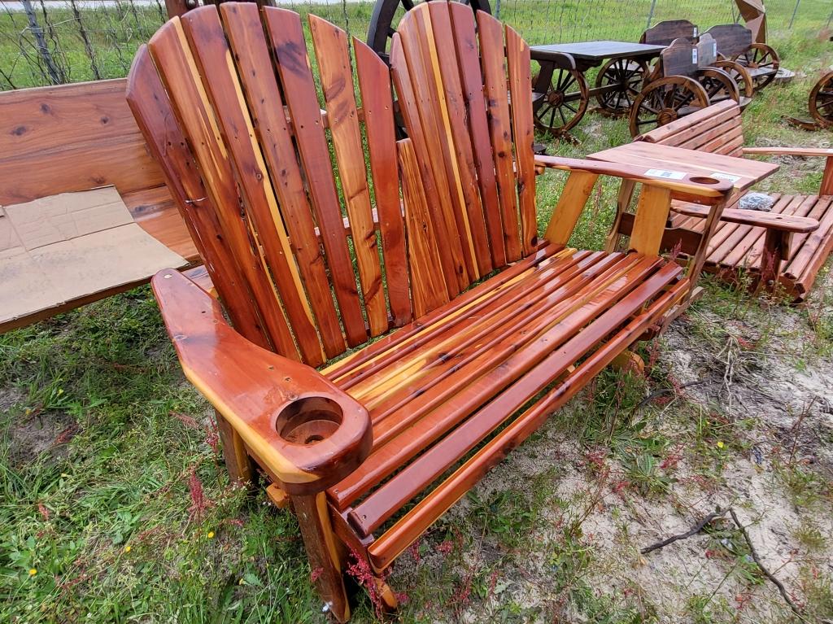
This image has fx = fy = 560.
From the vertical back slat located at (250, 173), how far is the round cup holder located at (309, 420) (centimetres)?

~55.7 centimetres.

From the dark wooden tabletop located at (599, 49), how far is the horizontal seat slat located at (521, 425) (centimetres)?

~408.5 centimetres.

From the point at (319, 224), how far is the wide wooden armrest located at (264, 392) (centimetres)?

~54.1 centimetres.

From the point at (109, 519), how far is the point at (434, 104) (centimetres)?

~128.4 centimetres.

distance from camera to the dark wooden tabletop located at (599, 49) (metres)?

~4.335 metres.

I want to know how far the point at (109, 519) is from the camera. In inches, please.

~53.9 inches.

